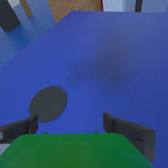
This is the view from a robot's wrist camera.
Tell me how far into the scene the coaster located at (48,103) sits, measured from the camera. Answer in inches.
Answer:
About 10.6 in.
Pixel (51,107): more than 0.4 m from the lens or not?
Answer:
No.
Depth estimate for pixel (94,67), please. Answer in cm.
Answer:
About 31.8 cm.
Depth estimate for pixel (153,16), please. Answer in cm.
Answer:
About 40.2 cm.
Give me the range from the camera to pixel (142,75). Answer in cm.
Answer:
About 27.3 cm.
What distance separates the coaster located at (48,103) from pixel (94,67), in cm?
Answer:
About 14.4 cm.
